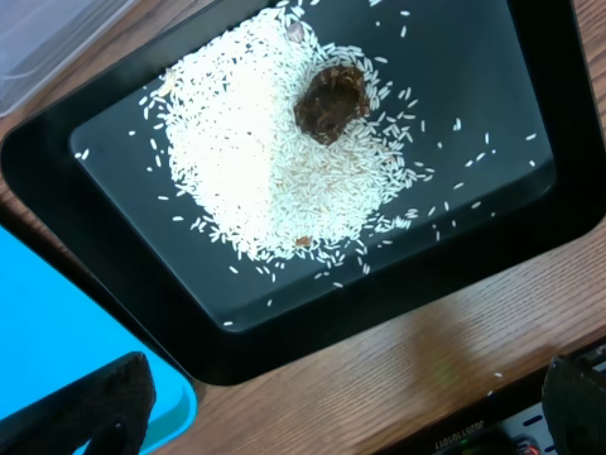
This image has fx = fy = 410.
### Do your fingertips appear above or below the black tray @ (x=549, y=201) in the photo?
below

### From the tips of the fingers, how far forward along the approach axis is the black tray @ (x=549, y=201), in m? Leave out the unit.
0.17

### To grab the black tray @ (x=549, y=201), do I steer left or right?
right

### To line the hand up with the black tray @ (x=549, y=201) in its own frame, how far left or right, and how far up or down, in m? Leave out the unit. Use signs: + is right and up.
(0.13, -0.02)

